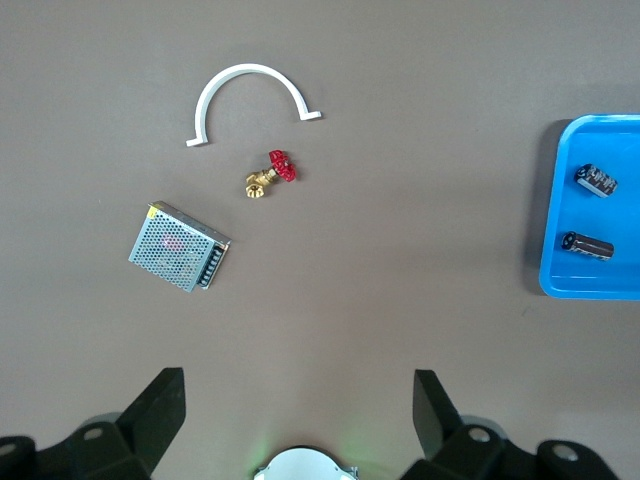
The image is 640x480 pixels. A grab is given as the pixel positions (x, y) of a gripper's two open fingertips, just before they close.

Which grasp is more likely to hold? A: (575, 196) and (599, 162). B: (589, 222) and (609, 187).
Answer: A

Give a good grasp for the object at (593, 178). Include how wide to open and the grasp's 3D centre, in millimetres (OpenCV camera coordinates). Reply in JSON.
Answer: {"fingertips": [[576, 194], [600, 165]], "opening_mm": 50, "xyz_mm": [384, -92, 557]}

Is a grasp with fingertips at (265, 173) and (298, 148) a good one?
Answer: Yes

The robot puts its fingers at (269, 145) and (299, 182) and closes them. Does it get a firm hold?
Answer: Yes

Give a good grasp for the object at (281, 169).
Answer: [[273, 171], [295, 157]]

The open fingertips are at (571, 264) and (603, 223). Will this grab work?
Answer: Yes

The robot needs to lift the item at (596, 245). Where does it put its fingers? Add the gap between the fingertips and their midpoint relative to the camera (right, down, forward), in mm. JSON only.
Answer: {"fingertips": [[576, 257], [588, 229]], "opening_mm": 45, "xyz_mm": [392, -1, 581]}

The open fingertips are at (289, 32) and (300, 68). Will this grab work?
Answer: No

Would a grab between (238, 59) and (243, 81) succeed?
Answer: Yes

